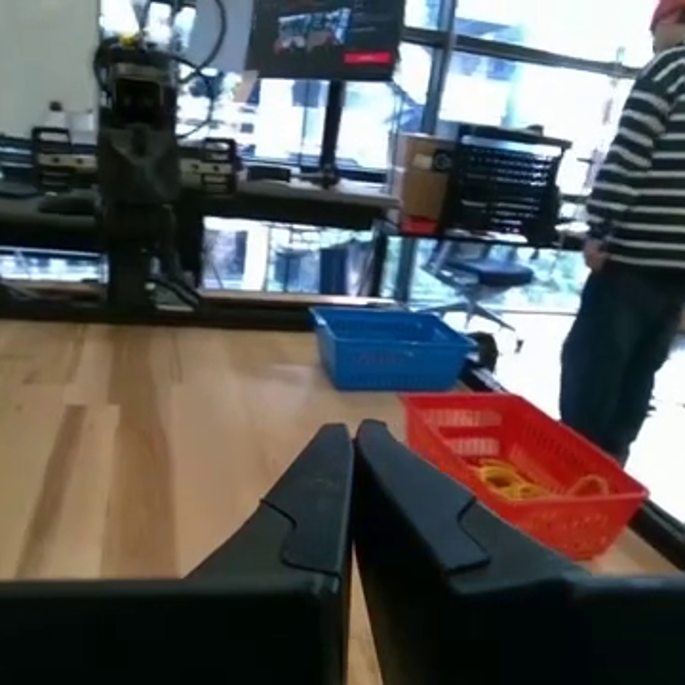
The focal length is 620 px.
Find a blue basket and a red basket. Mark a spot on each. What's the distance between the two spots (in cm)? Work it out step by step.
Blue basket: at (394, 351), depth ≈ 61.1 cm
Red basket: at (467, 429), depth ≈ 49.8 cm
Offset across the image ≈ 7.4 cm
Depth offset = 61.1 − 49.8 = 11.3 cm
Total distance = √(offset across the image² + depth offset²) = √(7.4² + 11.3²) = 13.5 cm
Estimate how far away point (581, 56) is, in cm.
357.6
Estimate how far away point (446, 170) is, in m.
2.299
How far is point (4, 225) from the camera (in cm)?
99.8
